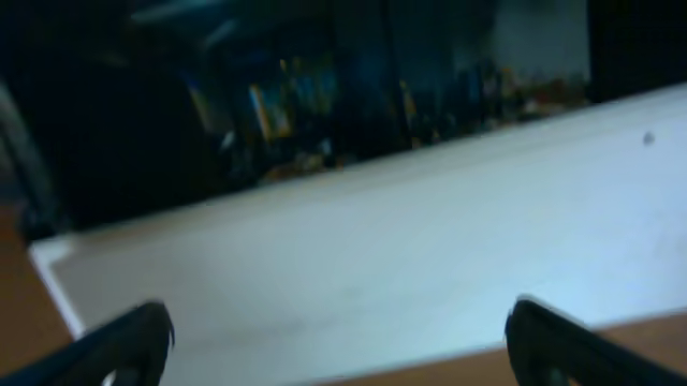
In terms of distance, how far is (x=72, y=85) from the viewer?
22.97 inches

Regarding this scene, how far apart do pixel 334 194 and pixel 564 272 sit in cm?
43.5

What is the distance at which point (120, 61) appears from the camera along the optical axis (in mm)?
573

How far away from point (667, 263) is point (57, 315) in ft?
3.657

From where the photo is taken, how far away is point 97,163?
61.6 cm

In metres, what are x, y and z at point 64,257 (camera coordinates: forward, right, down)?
(0.624, -0.506, 0.116)

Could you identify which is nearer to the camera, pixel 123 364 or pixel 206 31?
pixel 123 364

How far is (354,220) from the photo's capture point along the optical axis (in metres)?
0.599

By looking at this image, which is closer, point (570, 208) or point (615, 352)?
point (615, 352)

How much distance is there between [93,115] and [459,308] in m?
0.733

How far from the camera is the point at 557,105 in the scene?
577 mm

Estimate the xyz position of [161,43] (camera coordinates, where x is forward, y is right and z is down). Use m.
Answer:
(0.564, -0.299, -0.246)

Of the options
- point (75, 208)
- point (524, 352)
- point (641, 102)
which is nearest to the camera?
point (524, 352)

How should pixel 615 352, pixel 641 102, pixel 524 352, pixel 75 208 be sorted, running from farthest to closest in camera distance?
pixel 75 208, pixel 641 102, pixel 524 352, pixel 615 352

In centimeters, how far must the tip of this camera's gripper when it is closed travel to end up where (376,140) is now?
52.0

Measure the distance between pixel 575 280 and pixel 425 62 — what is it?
0.470 meters

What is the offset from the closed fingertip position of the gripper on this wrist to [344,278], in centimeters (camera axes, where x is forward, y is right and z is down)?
(53.1, 0.0, 11.8)

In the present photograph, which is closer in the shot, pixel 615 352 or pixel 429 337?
pixel 615 352

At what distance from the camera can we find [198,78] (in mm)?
578

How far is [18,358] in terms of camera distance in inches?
25.89

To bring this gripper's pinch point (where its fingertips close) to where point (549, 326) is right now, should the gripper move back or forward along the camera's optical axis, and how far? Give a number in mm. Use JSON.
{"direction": "back", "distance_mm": 18}

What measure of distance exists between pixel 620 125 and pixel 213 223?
693mm

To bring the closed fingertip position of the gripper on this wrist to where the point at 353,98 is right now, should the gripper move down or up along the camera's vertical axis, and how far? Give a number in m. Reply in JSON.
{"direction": "up", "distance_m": 0.193}

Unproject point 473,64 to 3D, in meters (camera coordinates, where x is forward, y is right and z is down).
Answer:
(0.564, 0.210, -0.210)

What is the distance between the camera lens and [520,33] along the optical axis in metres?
0.552

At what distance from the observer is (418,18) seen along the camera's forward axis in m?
0.549

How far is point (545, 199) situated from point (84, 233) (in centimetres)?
82.9
